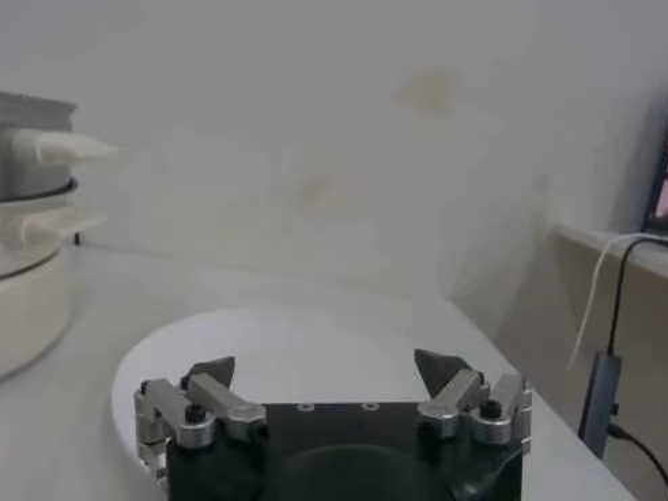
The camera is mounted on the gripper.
**Question:** What's the depth to pixel 60,116? Tell me briefly.
**Answer:** Measured from the camera, pixel 60,116 is 13.9 inches away.

**Question:** Pixel 573,233 is how far from the camera? Tell me briefly.
**Answer:** The depth of pixel 573,233 is 27.4 inches.

**Question:** Estimate how far from the lens pixel 215,223 is. Tell me briefly.
**Answer:** Pixel 215,223 is at a depth of 28.0 inches.

**Question:** distance camera pixel 415,199
Tell me briefly.
**Answer:** The distance from the camera to pixel 415,199 is 28.4 inches.

**Question:** Tell me the distance between the camera and pixel 538,81. Tell me briefly.
**Answer:** The distance from the camera to pixel 538,81 is 26.8 inches.

**Question:** Say whether pixel 178,341 sits closer to the lens than pixel 584,396 does. True or false?
**Answer:** true

